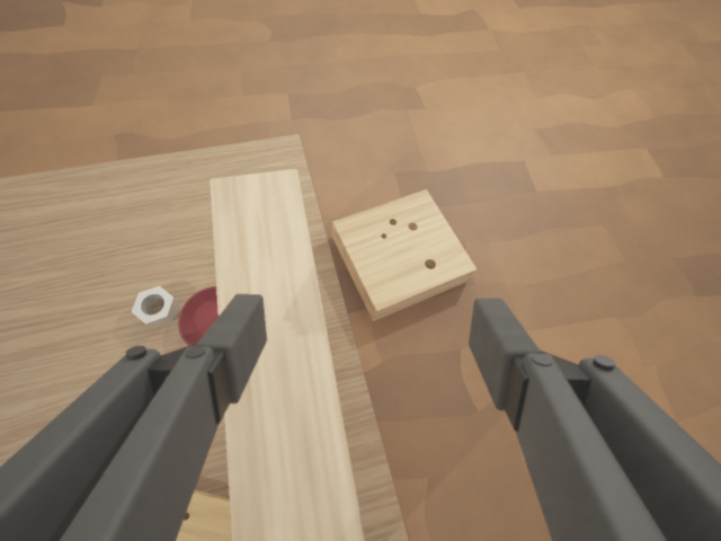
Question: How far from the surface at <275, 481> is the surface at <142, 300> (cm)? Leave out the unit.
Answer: 20.3

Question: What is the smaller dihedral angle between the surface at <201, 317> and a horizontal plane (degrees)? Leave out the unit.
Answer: 1

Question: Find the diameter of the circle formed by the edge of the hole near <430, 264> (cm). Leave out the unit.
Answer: 0.9

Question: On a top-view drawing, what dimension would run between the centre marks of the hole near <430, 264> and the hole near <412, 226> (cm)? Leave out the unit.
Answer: 3.6

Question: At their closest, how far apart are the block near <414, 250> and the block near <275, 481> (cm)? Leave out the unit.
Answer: 3.2

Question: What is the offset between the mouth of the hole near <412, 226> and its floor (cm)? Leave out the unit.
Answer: 0.6

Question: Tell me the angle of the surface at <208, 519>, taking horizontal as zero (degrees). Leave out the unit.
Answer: 0

